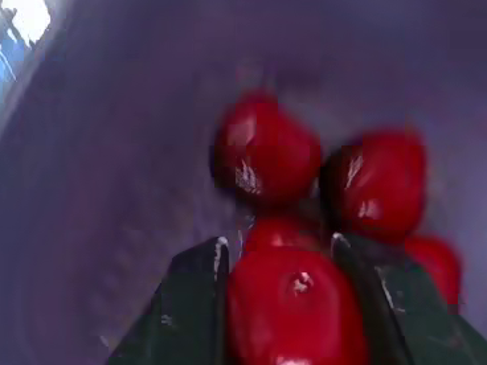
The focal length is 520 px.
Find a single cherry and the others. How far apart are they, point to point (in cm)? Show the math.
Single cherry: at (295, 340), depth ≈ 7.1 cm
Others: at (262, 150), depth ≈ 13.9 cm
Offset across the image ≈ 3.4 cm
Depth offset = 13.9 - 7.1 = 6.8 cm
Straight-line distance = √(offset across the image² + depth offset²) = √(3.4² + 6.8²) = 7.6 cm
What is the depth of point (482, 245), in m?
0.158
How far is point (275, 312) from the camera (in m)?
0.073
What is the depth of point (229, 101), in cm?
15.6
